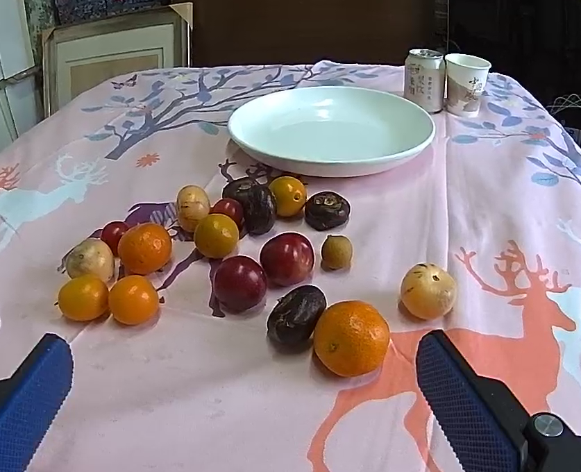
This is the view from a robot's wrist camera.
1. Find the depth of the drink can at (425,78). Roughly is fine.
Close to 58 centimetres.
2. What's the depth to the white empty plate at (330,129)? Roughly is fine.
55 centimetres, roughly.
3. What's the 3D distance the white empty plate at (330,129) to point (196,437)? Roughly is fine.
43 centimetres
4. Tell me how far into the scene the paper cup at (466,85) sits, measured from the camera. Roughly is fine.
57 centimetres, roughly.
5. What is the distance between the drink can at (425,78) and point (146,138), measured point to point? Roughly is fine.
Around 42 centimetres, point to point.
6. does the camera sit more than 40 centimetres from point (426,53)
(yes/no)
Yes
